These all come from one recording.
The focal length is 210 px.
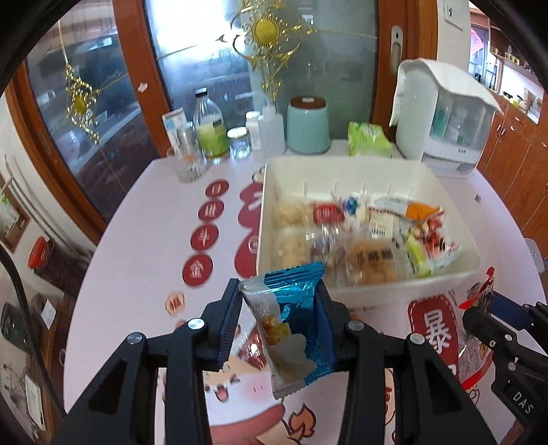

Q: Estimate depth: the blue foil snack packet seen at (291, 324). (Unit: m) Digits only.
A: 0.106
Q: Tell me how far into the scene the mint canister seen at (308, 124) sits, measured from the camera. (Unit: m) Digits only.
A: 0.437
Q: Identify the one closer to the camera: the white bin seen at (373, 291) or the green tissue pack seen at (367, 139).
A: white bin
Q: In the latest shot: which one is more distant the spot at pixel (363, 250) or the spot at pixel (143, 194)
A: spot at pixel (143, 194)
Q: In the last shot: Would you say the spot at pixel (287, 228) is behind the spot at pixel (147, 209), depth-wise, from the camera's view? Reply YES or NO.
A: NO
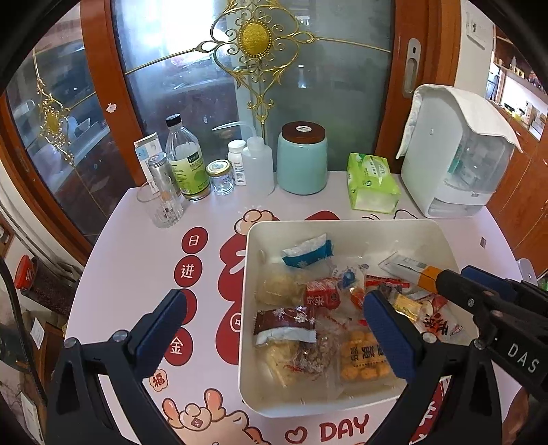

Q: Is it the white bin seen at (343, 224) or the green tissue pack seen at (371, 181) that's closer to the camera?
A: white bin
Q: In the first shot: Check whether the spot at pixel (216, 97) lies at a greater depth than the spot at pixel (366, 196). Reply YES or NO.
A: YES
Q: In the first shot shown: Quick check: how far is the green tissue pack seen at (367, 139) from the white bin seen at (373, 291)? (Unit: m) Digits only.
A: 0.371
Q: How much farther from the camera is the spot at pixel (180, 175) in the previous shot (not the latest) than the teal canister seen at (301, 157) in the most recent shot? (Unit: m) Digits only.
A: 0.100
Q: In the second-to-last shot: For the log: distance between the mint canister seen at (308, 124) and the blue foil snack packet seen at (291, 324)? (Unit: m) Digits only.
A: 0.451
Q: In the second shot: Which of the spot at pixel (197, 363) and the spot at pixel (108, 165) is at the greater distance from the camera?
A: spot at pixel (108, 165)
